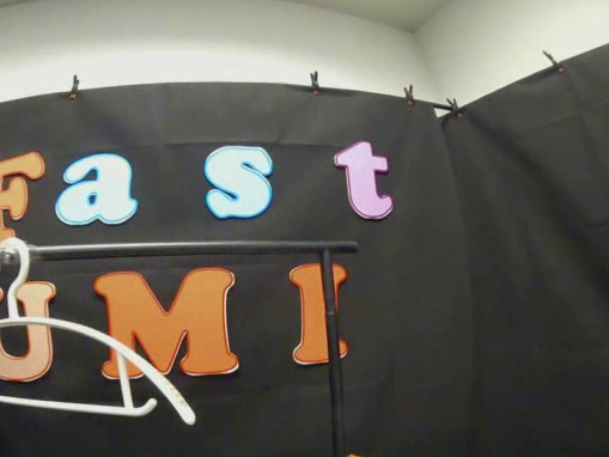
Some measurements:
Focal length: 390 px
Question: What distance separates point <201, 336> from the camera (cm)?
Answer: 95.7 centimeters

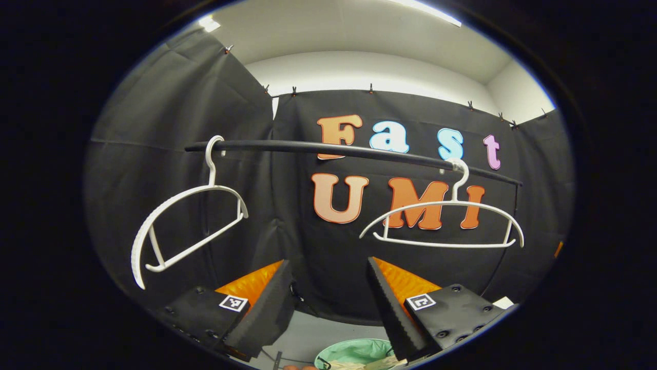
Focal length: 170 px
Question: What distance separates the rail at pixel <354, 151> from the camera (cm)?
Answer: 24.0 centimeters

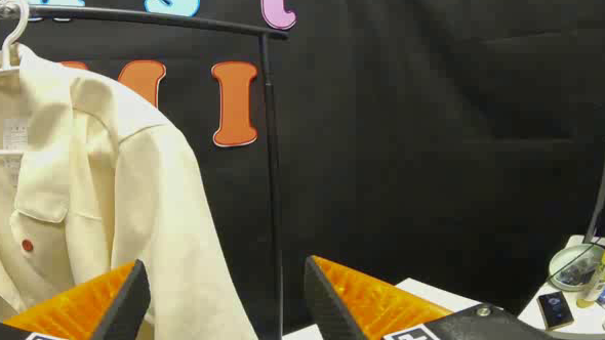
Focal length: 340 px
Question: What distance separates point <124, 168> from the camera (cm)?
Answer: 25.2 centimeters

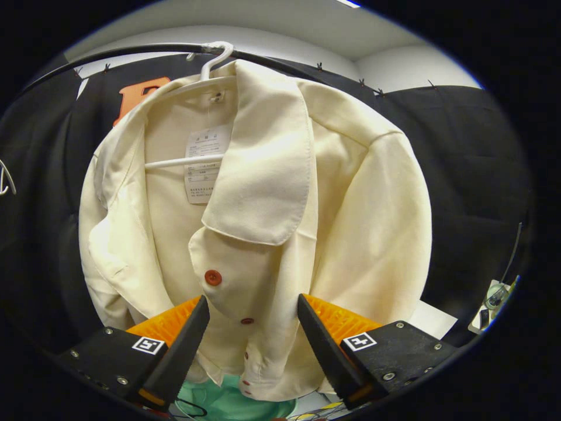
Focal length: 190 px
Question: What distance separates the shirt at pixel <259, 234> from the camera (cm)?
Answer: 10.0 centimeters

